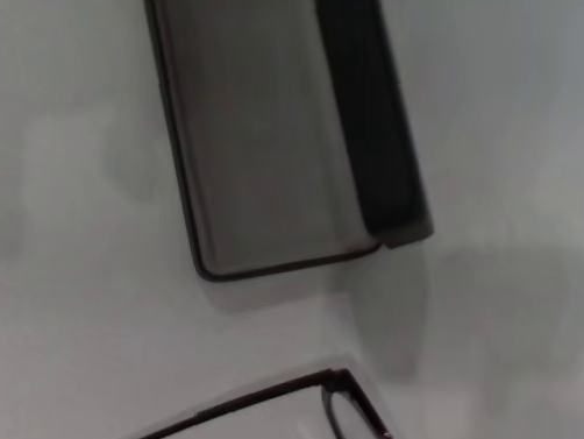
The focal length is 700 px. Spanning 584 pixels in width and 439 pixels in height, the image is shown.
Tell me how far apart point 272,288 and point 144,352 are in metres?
0.054

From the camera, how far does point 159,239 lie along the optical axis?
26.5 cm

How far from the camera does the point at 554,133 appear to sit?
31.9 cm

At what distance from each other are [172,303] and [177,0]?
0.122 metres

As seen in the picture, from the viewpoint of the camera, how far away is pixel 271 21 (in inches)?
11.54

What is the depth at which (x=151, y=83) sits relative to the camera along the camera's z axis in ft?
0.904

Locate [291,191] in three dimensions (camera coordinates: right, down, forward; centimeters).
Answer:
(0.0, -1.1, 28.3)

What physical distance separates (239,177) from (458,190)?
95 millimetres

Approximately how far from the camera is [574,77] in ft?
1.077

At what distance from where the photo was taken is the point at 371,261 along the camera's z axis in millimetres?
286

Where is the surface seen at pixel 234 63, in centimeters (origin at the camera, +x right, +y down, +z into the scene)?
(-2.3, -6.3, 28.6)

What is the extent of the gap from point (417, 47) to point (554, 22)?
72mm

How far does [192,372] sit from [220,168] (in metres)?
0.079

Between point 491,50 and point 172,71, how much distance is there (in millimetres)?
144

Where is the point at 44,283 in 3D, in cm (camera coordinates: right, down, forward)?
(-8.9, 2.3, 25.2)

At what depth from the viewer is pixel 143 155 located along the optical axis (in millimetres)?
269

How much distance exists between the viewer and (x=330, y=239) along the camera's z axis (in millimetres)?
283

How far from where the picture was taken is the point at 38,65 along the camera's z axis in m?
0.265
